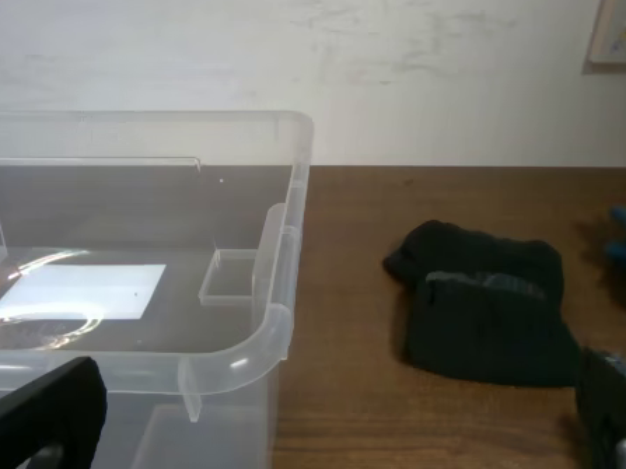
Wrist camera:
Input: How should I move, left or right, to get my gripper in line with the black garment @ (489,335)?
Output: To reach the black garment @ (489,335), the hand has to go right.
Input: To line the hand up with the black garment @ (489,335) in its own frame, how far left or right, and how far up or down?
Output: The sideways and vertical offset from the gripper's axis to the black garment @ (489,335) is 114 mm to the right and 130 mm down.
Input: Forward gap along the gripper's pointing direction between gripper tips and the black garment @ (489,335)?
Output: Along where the gripper points, the separation between its tips and the black garment @ (489,335) is 174 mm.
